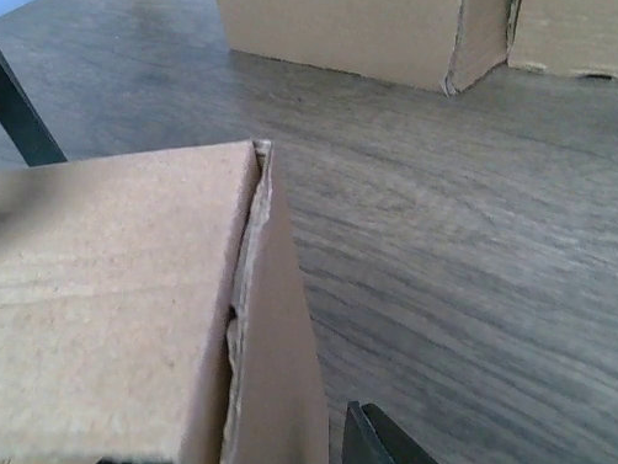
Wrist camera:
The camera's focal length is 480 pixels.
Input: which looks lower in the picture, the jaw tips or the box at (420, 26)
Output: In the picture, the jaw tips appear lower than the box at (420, 26).
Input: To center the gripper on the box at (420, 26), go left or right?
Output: Easy: right.
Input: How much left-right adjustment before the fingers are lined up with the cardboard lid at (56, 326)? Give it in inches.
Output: From here, 1.1 inches left.
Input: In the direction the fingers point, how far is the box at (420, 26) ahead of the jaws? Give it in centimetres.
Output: About 20.8 centimetres.
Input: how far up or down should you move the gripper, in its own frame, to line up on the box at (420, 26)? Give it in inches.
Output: Move 3.0 inches up.
